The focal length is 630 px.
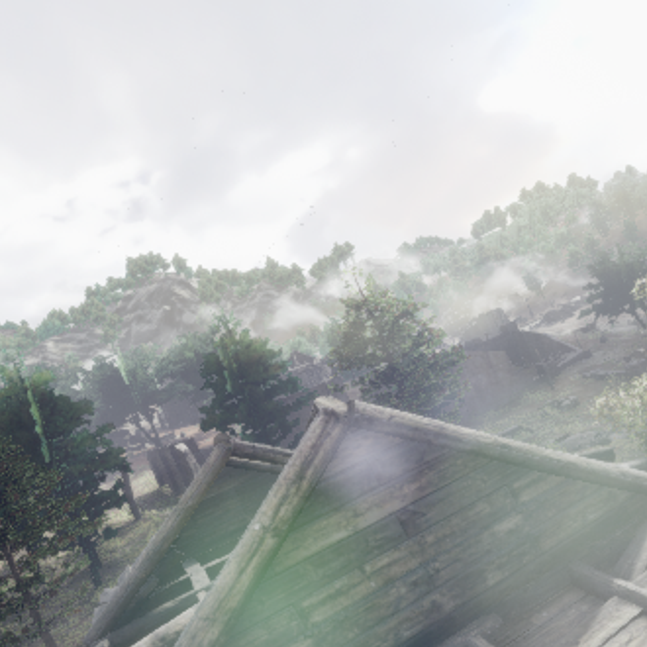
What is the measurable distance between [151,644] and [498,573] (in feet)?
22.9

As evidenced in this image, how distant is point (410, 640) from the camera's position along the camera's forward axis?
696 centimetres

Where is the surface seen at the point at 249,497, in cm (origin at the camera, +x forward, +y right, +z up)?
(2040, -223, -571)

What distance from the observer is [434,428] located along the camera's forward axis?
296 inches

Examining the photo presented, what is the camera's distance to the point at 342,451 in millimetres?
7177

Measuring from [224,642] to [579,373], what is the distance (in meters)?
51.6

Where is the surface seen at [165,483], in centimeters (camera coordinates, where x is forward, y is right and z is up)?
(5804, -1365, -1471)

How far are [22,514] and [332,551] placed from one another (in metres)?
20.3

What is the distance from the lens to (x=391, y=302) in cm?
2699

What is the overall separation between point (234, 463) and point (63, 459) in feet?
53.0

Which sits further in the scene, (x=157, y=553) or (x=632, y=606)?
(x=157, y=553)

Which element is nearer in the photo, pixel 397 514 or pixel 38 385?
pixel 397 514

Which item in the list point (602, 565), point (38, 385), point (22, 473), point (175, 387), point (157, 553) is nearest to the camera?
point (602, 565)

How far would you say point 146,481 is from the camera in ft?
199

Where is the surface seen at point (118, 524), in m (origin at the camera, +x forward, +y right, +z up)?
(43.94, -13.41, -13.84)

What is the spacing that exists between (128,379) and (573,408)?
173 ft

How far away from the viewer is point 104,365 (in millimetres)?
79658

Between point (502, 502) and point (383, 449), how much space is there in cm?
178

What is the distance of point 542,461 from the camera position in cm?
782

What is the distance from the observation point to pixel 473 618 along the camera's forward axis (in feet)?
23.5

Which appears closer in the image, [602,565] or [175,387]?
[602,565]

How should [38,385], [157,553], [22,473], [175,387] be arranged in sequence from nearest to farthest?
1. [157,553]
2. [22,473]
3. [38,385]
4. [175,387]

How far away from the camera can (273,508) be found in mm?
6772
